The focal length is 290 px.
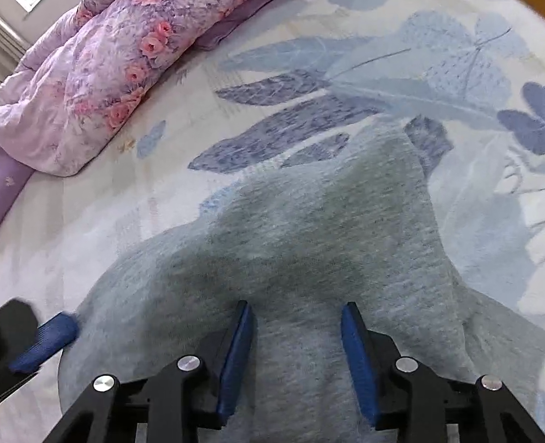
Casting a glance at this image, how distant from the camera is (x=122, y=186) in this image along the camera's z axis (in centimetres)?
43.2

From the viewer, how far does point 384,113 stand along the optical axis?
1.041 feet

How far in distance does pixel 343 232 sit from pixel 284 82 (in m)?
0.339

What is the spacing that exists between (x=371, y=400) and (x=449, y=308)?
5.6cm

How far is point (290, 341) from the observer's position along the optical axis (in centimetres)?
11.3

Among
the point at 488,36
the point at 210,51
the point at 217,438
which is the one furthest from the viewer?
the point at 210,51

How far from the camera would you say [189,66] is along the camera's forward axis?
488 millimetres

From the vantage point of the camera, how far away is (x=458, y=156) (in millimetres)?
267

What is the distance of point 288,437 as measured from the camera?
98mm

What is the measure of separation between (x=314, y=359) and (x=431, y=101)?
335 mm

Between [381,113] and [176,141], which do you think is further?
[176,141]

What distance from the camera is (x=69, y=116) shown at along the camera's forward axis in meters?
0.452

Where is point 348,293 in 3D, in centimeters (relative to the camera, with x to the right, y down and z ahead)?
(3.2, 3.0, 11.7)

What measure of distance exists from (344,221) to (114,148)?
0.509m

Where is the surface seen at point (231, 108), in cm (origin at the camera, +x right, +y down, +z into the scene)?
(-6.2, -16.6, 40.3)

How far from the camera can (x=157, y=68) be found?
0.458 meters

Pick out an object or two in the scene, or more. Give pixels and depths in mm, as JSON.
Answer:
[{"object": "bed", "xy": [505, 86], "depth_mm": 266}, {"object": "grey sweater", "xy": [294, 261], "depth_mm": 117}]

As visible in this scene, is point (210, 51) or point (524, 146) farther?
point (210, 51)
